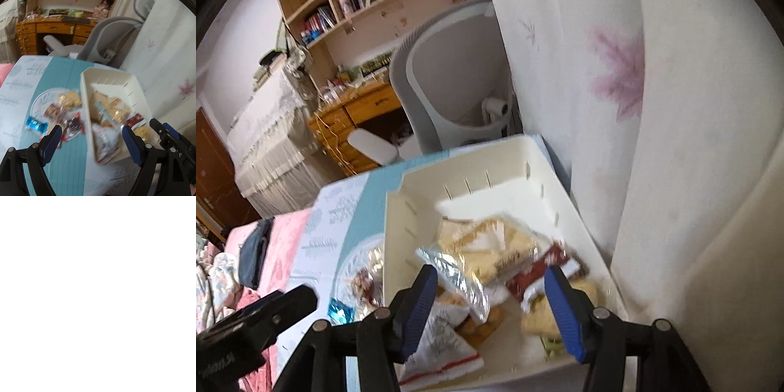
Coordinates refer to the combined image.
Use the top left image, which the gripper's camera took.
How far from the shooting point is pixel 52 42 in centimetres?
44.4

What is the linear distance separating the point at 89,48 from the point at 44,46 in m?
1.164

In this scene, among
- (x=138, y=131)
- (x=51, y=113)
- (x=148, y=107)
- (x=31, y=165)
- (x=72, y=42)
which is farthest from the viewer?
(x=72, y=42)

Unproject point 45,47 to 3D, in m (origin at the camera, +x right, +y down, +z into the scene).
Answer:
(-0.811, -0.815, 1.164)

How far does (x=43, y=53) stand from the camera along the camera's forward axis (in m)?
1.172

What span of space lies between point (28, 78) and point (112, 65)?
606 mm

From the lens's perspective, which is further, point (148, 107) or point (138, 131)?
point (148, 107)

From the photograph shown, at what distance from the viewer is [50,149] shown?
0.239 feet

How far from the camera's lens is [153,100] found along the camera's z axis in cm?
31.5

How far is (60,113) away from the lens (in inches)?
11.09

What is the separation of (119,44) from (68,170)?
0.883 m

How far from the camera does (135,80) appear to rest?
402 mm

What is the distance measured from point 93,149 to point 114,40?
0.776 metres

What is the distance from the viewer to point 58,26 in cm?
75.1

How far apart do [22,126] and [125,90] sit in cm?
47.7

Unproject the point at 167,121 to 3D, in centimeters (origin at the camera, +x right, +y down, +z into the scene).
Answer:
(22.8, 7.2, 23.5)

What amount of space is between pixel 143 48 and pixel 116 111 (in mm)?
338

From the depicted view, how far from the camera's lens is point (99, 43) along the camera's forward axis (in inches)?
17.36

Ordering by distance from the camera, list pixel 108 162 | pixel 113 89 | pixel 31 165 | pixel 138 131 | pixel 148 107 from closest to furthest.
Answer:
pixel 31 165, pixel 108 162, pixel 138 131, pixel 148 107, pixel 113 89

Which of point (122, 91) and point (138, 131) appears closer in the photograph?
point (138, 131)

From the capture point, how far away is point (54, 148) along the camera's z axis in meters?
0.080

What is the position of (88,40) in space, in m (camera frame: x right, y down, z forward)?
(-0.043, -0.279, 0.390)
